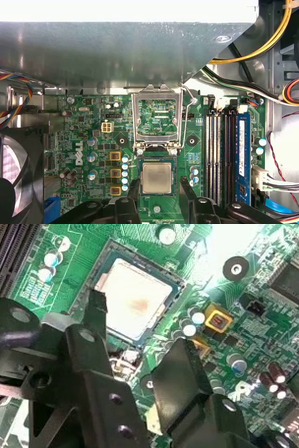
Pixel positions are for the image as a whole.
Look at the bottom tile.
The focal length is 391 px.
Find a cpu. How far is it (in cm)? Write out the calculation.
Position in the image: (135, 302)
Opposite edges: (98, 281), (158, 318)
Span in the image = √((158 - 98)² + (318 - 281)²) = 70 px
True span ≈ 3.4 cm
Distance from the camera = focal length · true span / span in the image = 391 · 3.4 / 70 = 19.0 cm
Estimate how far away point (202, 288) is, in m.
0.19
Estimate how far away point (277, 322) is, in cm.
19.7
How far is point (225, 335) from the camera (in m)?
0.20
